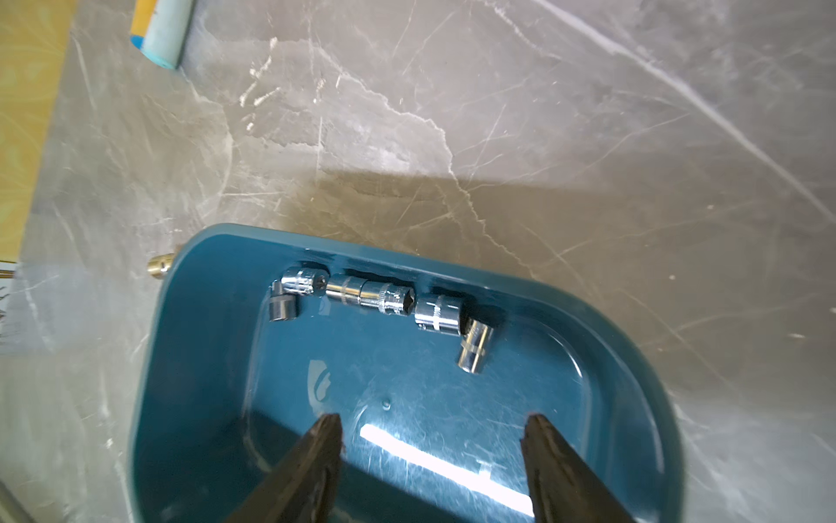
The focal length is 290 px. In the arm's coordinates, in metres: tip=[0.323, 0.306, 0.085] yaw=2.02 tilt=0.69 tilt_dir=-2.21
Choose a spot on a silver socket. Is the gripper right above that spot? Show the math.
Silver socket: pixel (439, 313)
Going straight down, the gripper lands at: (472, 377)
Offset right in the picture ≈ -0.013 m
Offset up in the picture ≈ 0.034 m
Picture right, in the arm's axes = (cos(yaw), sin(yaw)) = (cos(2.02), sin(2.02)) = (-0.434, 0.901)
Picture up, in the arm's axes = (-sin(yaw), cos(yaw)) = (-0.901, -0.434)
Move = offset right * picture right + offset up * picture up = -0.013 * (-0.434, 0.901) + 0.034 * (-0.901, -0.434) = (-0.025, -0.026) m
Target = tip + move = (0.323, 0.306) + (-0.025, -0.026) = (0.298, 0.280) m
Distance to move = sqrt((-0.025)^2 + (-0.026)^2) = 0.036 m
Lined up (within 0.02 m)? 0.036 >= 0.02, so no
